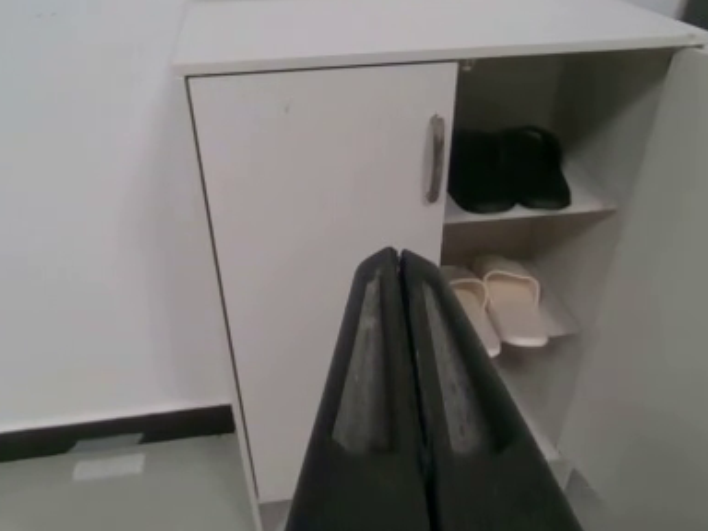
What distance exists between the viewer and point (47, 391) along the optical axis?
98.7 centimetres

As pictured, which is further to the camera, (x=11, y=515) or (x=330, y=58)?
(x=11, y=515)

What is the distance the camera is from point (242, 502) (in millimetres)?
986

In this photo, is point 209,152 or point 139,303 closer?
point 209,152

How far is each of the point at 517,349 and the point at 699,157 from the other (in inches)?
19.30

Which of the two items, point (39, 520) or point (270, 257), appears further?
point (39, 520)

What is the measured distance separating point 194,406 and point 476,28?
2.566 ft

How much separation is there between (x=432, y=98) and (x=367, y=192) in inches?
4.26

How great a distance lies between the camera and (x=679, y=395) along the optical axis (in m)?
0.693

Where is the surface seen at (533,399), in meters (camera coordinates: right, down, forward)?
(0.295, 0.219, 0.977)

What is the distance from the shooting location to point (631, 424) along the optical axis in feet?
2.549

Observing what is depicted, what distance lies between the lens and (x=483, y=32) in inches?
23.18

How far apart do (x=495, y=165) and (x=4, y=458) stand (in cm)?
96.2

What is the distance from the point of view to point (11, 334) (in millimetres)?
912

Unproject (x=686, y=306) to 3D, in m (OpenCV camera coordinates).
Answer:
(0.367, 0.046, 0.661)

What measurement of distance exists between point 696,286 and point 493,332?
25.3cm

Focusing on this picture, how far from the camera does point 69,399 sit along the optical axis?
3.299 feet

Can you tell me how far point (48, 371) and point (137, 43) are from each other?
55.5 cm

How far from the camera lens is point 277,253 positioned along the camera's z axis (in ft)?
2.043

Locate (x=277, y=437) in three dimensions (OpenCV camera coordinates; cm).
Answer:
(-10.1, 22.7, 78.1)

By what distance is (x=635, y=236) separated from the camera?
2.316ft
